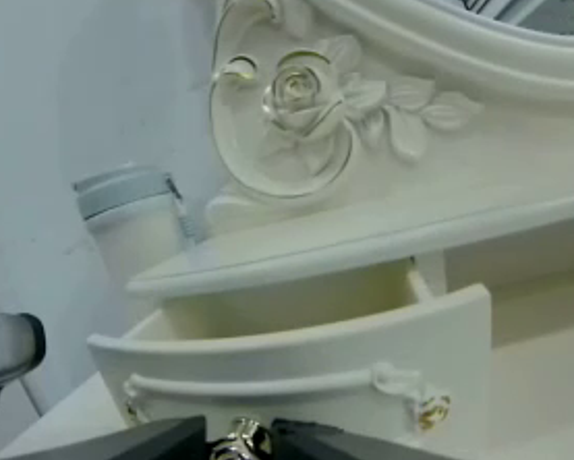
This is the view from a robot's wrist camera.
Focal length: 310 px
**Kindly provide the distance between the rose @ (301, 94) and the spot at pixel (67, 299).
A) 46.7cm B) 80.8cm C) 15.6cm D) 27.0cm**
A

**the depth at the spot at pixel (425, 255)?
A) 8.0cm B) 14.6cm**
B

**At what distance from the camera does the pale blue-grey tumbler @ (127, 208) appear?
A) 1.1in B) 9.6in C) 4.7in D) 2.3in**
B

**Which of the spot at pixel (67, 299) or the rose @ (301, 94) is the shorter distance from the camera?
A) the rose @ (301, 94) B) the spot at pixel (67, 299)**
A

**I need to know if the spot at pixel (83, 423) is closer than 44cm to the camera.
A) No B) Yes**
B

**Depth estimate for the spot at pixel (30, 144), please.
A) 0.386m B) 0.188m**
A

